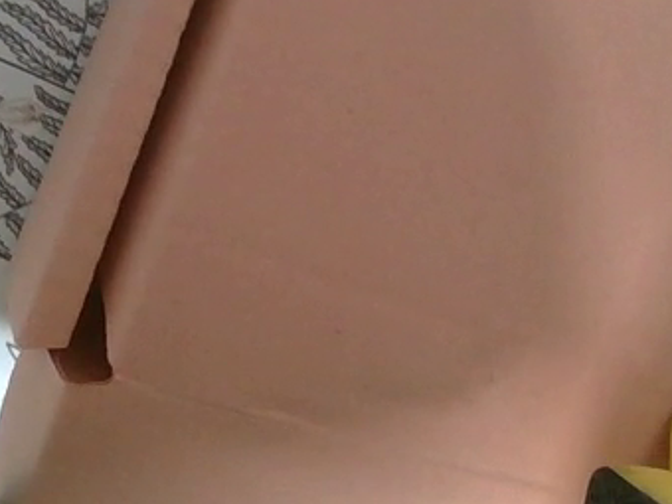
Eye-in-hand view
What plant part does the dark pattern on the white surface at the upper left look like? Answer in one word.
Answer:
Leaves
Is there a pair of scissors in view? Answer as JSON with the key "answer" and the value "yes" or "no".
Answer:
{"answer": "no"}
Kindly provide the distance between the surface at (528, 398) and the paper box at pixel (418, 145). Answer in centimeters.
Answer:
4
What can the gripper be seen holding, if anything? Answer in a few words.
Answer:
Nothing that can be seen
